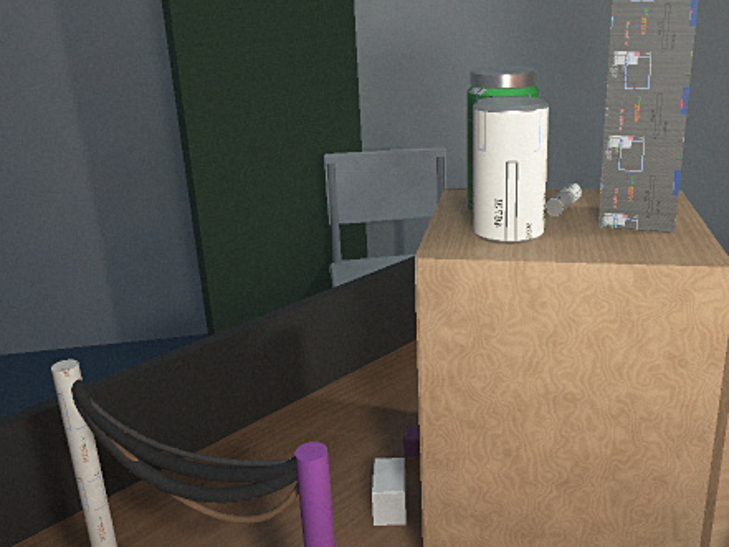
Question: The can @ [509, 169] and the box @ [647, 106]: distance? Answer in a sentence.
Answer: The straight-line distance between the can @ [509, 169] and the box @ [647, 106] is 0.137 m.

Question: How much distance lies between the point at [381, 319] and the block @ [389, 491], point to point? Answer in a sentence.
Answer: The direct distance between the point at [381, 319] and the block @ [389, 491] works out to 0.406 m.

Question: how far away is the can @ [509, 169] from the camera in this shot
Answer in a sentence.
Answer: The distance from the camera to the can @ [509, 169] is 0.612 m.

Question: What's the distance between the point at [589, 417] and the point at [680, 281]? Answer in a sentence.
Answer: The real-world distance between the point at [589, 417] and the point at [680, 281] is approximately 0.149 m.

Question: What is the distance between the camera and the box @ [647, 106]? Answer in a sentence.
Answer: The depth of the box @ [647, 106] is 0.616 m.

